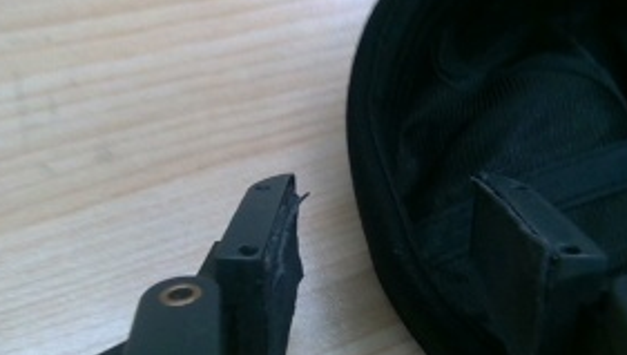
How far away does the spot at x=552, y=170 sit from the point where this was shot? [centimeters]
13.7 cm
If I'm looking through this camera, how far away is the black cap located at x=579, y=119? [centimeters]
15.2 cm
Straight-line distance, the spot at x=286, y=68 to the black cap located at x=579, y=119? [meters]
0.101 m
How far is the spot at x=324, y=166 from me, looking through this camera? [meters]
0.161 m
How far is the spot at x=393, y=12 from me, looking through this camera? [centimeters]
13.1 cm
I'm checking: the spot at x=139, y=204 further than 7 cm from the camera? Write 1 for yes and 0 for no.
1
